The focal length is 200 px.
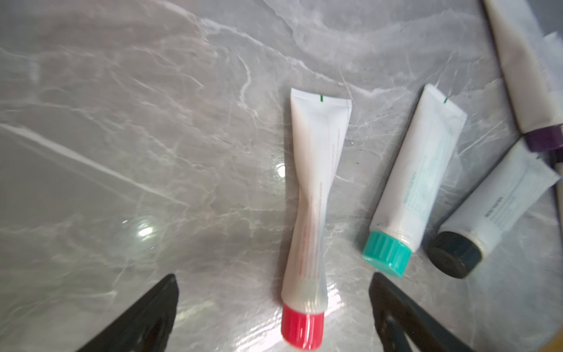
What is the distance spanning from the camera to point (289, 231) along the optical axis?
15.3 centimetres

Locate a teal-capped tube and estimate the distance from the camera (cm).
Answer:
(417, 170), 15.9 cm

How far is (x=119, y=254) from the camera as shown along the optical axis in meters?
0.134

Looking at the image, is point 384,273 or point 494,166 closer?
point 384,273

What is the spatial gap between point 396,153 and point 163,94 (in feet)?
0.653

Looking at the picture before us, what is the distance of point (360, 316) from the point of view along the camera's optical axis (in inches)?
6.11

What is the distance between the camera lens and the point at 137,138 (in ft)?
0.472

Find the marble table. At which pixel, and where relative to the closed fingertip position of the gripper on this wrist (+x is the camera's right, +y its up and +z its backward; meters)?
[122,122], offset (-0.113, 0.085, -0.048)

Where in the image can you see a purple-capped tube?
(524,77)

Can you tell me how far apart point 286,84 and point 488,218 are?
0.191m

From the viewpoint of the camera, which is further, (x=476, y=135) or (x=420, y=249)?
(x=476, y=135)

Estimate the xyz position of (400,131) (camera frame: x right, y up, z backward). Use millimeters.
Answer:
(112, 36, -179)

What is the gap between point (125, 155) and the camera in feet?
0.464

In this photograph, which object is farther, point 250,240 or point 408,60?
point 408,60

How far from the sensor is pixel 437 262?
0.533 ft

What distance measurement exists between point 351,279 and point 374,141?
0.111m

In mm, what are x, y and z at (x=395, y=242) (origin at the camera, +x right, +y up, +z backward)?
(84, -46, -139)

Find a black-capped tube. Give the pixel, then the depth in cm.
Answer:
(493, 210), 16.0 cm

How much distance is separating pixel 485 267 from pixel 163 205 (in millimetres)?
279

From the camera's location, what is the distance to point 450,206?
0.587 ft

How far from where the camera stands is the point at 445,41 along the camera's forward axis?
19.8 cm
